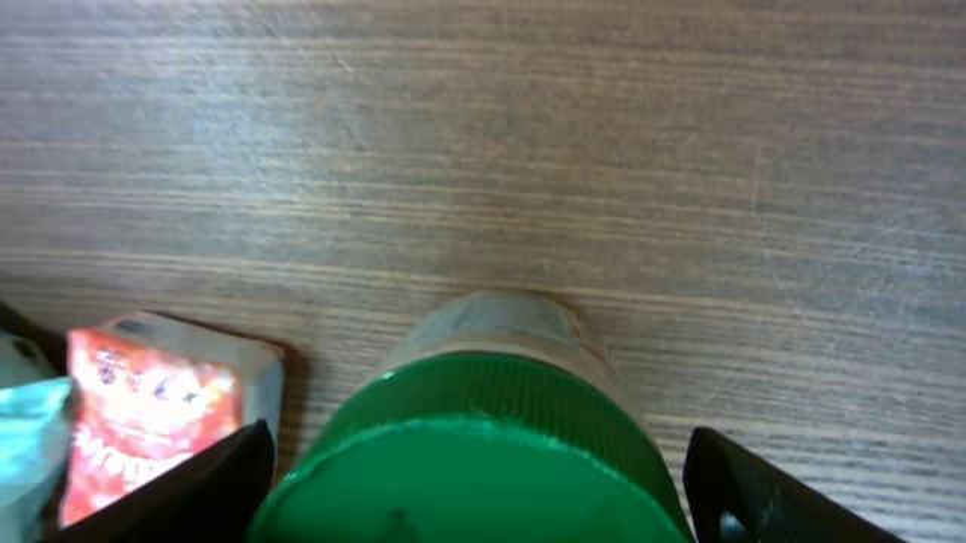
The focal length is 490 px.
the red packet ahead of fingertips along the gripper's axis (inches)	1.2
lens-to-green-lidded jar distance (inches)	2.5
offset from gripper axis to the green-lidded jar (inches; use signs: + is right and down)	(0.1, -1.0)
lateral gap from the jaws to the red packet (inches; count right as positive)	-3.1
